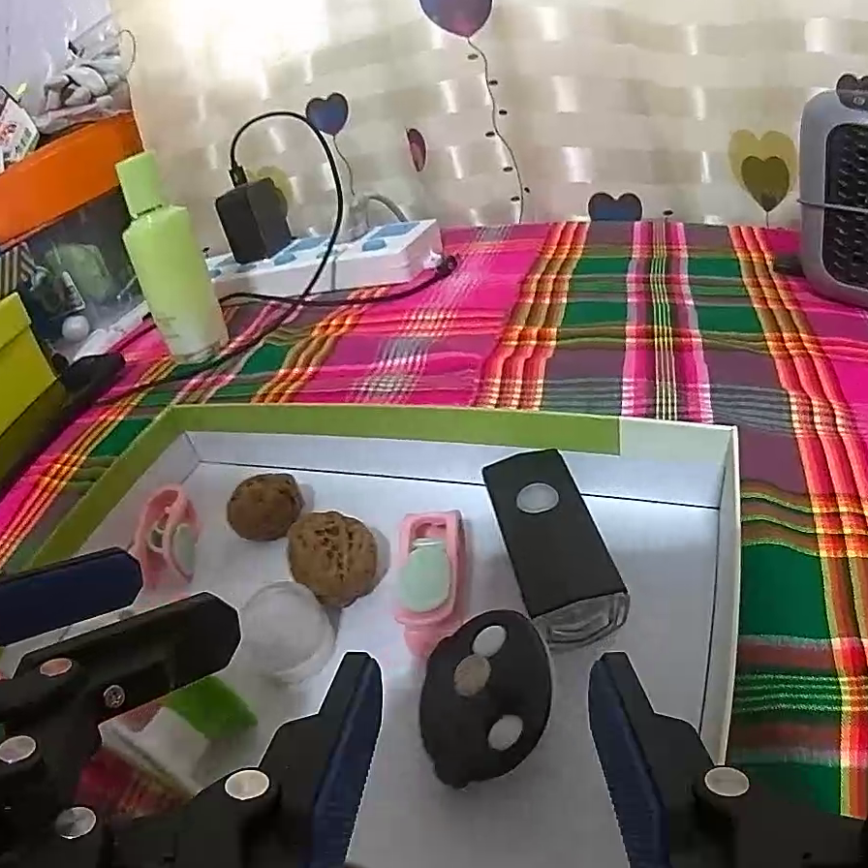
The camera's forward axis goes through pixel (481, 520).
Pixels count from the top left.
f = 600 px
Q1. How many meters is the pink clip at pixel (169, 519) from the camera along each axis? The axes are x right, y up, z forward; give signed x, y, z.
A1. (-0.123, 0.000, 0.214)

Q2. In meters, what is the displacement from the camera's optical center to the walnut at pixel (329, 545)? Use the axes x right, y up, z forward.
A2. (-0.046, -0.008, 0.179)

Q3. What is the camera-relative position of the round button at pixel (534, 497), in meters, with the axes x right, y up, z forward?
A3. (0.017, 0.007, 0.181)

